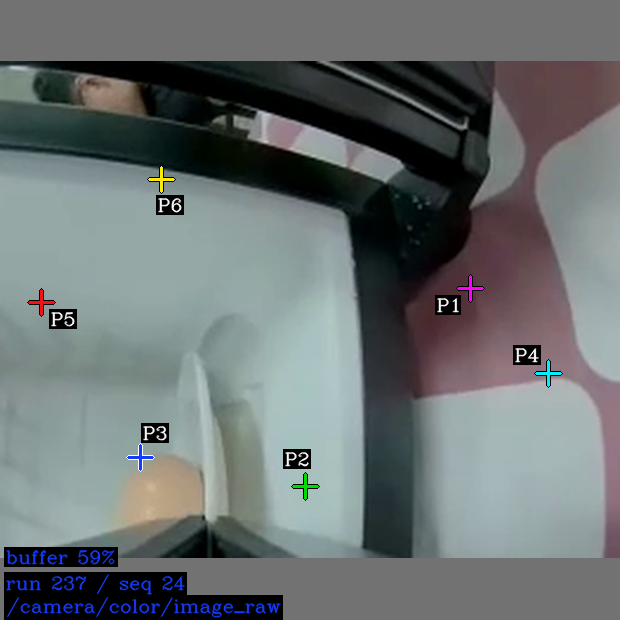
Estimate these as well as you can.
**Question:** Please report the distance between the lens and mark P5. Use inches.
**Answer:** 5.3 inches

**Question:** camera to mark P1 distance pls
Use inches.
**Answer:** 5.3 inches

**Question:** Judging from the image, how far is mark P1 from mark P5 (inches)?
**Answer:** 7.2 inches

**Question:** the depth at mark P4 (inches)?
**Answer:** 4.1 inches

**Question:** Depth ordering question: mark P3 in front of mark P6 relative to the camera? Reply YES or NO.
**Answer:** NO

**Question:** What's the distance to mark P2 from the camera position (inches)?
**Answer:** 4.4 inches

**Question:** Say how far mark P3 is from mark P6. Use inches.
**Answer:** 8.9 inches

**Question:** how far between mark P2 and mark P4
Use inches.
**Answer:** 3.3 inches

